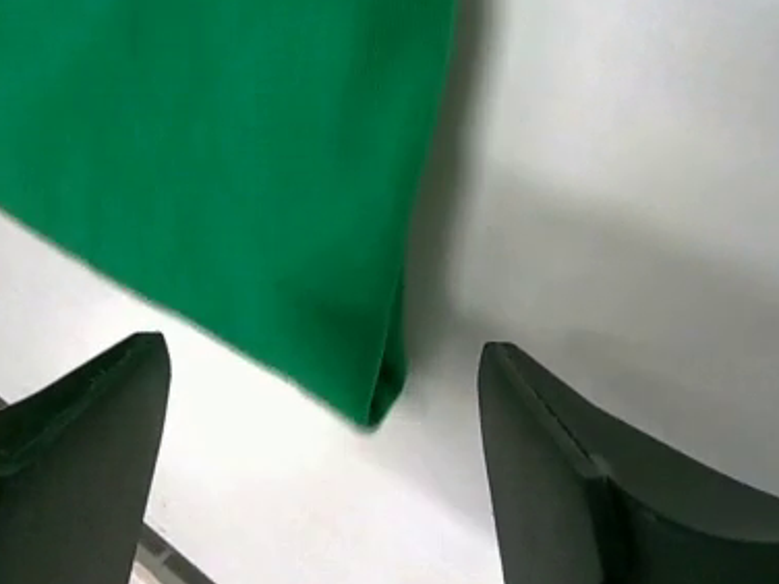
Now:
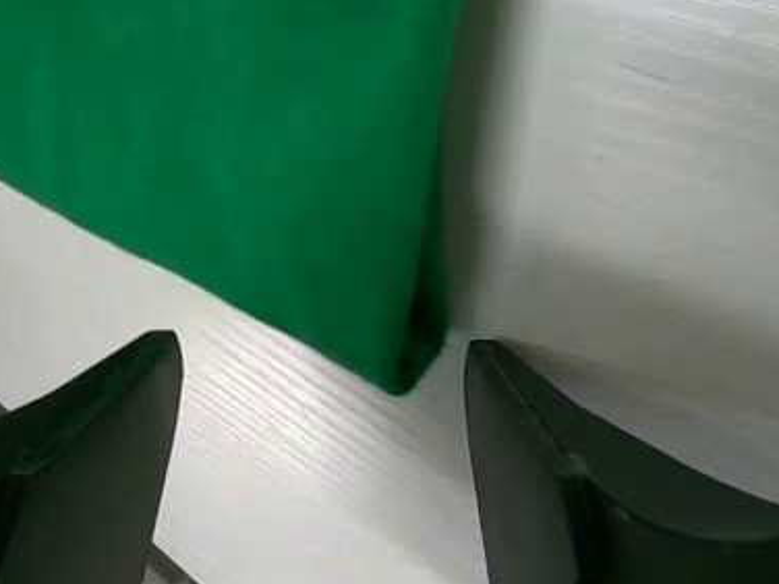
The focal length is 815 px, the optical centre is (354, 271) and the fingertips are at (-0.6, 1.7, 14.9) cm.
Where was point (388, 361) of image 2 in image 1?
[361, 402]
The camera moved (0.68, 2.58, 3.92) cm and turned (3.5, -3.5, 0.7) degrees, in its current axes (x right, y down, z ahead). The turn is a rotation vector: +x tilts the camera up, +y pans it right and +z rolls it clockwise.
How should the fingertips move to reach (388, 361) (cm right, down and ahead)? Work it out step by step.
Same point in image 1: (361, 402)
Lens distortion: small
Corrected for the turn = (361, 402) rotated by (-3.5, 3.5, -0.7) degrees = (413, 454)
Shift in y = 454 - 361 = 93 px
Pixels from centre = 454 - 271 = 183 px
Depth = (focal length * move down - pixels from centre * move ahead) / shift = (815 * 2.58 - 183 * 3.92) / 93 = (2102.7 - 717.36) / 93 = 1385.34 / 93 = 14.9 cm
Right of the camera = (x - centre x) * depth / focal length = (388 - 354) * 14.9 / 815 = 0.6 cm
Down from the camera = (y - centre y) * depth / focal length = (361 - 271) * 14.9 / 815 = 1.6 cm
From the fingertips = (right, down, depth) - fingertips = (0.6, 1.6, 14.9) - (-0.6, 1.7, 14.9) = (1.2, -0.1, 0.0) cm
If I closed now, would that point be between the fingertips? yes
